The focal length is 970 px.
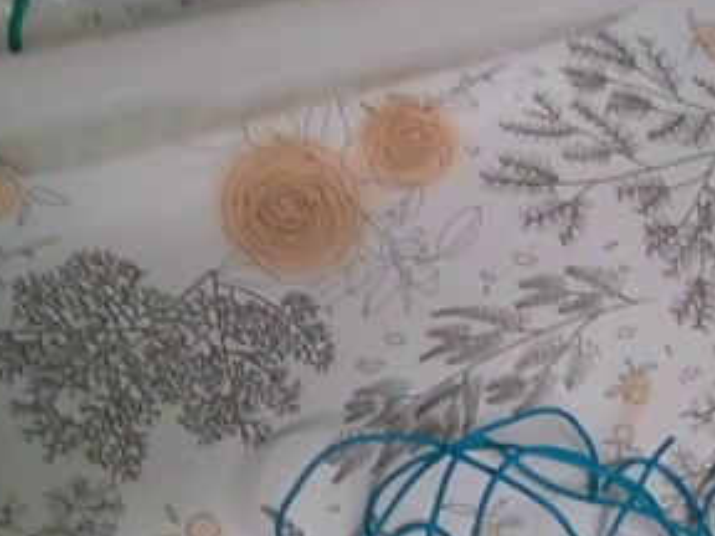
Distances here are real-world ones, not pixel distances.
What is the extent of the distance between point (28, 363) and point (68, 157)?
56 mm

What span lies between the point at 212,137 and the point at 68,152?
1.54 inches

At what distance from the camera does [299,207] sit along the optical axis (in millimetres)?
273

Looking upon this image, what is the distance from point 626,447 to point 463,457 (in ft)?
0.162

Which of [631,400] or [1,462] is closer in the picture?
[1,462]

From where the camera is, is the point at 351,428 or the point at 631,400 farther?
the point at 631,400

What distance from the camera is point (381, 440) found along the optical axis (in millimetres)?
254

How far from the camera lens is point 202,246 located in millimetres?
262

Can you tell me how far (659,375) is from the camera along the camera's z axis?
0.279 metres

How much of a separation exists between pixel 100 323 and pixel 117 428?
2.7 cm

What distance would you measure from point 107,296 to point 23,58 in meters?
0.105

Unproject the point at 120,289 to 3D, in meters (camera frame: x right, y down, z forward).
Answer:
(-0.061, 0.006, 0.253)

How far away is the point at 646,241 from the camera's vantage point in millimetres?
294

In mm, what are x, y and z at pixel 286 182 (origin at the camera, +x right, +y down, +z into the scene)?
(-20, -24, 274)

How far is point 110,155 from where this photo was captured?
0.869 feet

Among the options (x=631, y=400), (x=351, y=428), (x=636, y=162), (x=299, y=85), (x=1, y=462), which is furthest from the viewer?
(x=636, y=162)

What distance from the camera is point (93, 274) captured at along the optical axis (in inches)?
9.95

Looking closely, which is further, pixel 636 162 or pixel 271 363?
pixel 636 162

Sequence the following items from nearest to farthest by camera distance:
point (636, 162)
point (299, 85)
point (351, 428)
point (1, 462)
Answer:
point (299, 85) → point (1, 462) → point (351, 428) → point (636, 162)

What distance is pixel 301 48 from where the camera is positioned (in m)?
0.168

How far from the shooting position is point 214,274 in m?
0.260

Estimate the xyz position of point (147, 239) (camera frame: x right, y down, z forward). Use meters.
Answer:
(-0.055, -0.007, 0.259)

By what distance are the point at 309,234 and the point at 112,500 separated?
88mm
